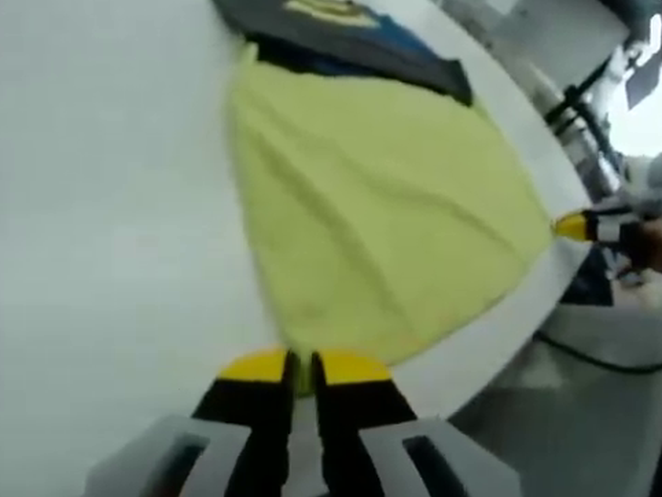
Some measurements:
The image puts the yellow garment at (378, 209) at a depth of 7.0 inches.
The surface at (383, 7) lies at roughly 16.4 inches from the camera.
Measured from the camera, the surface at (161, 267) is 4.6 inches away.
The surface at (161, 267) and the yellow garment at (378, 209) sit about 5.0 inches from each other.
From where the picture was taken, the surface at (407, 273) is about 6.6 inches away.
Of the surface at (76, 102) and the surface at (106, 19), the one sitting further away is the surface at (106, 19).
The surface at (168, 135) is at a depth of 5.5 inches.
